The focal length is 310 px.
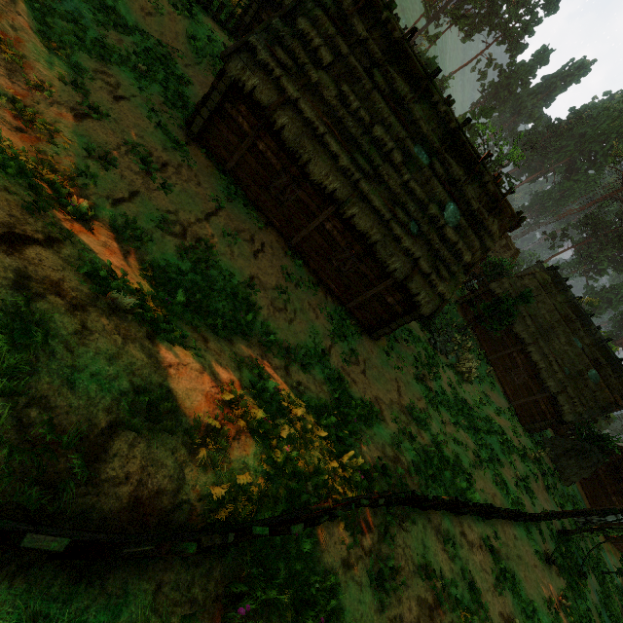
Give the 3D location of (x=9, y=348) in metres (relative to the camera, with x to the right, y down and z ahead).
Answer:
(-3.09, 0.38, 3.18)

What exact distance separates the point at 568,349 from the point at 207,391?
29.8 meters

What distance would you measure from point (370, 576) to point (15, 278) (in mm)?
7793

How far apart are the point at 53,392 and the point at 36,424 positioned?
0.39m

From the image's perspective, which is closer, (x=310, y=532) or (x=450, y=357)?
(x=310, y=532)

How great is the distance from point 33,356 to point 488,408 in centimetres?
2473

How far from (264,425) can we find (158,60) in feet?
51.3

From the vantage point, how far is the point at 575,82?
6600cm

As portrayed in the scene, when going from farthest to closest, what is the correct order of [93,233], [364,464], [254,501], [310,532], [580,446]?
[580,446], [364,464], [93,233], [310,532], [254,501]

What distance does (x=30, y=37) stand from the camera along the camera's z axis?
8.68 m

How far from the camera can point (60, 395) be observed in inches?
135

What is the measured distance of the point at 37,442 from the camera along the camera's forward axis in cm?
310

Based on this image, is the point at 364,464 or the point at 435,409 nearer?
the point at 364,464

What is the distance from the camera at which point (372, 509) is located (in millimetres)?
7441

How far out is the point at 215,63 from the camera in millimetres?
16125

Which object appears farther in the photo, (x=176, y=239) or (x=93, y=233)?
(x=176, y=239)

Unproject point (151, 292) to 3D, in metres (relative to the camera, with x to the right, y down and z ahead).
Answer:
(-3.60, -0.43, 7.00)

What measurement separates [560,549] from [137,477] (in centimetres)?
2013

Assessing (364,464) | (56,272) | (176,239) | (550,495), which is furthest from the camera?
(550,495)

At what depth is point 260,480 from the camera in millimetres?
5148

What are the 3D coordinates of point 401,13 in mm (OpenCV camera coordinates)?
(20451, -67765, 70750)

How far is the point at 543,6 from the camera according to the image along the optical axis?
53219mm

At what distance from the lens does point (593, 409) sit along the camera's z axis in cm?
2303
